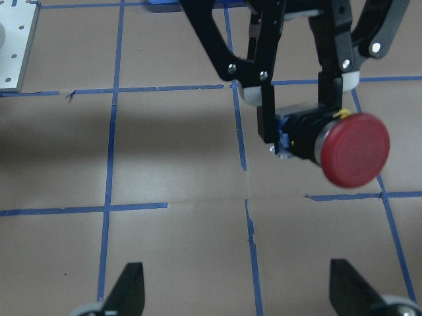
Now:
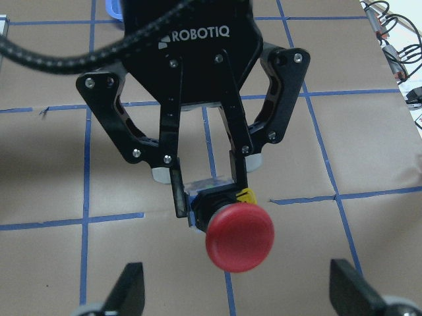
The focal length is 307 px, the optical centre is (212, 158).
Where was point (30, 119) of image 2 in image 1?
[56, 102]
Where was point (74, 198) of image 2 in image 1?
[97, 185]
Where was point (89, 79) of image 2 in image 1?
moved
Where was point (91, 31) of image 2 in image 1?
[120, 13]
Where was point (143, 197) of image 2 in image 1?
[167, 186]
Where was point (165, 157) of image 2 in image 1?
moved
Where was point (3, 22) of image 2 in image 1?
[34, 5]
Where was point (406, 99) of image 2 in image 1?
out of view
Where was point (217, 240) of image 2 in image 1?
moved
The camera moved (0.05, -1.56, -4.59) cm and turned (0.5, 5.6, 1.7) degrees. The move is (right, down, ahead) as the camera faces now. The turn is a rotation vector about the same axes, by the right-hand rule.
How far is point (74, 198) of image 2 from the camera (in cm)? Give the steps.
Match in image 1: (97, 185)
Lens distortion: small
Corrected for the turn = (97, 185) rotated by (-0.5, -5.6, -1.7) degrees = (62, 193)
Shift in x = 62 - 74 = -12 px
Pixels from centre = 62 - 212 = -150 px
Depth = (focal length × move right - pixels from centre × move ahead) / shift = (307 × 0.05 - (-150) × (-4.59)) / (-12) = (15.35 - 688.5) / (-12) = -673.15 / (-12) = 56.1 cm
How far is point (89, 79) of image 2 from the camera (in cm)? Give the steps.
Match in image 1: it moved, so can't triangulate
Depth by eye ≈ 17.7 cm
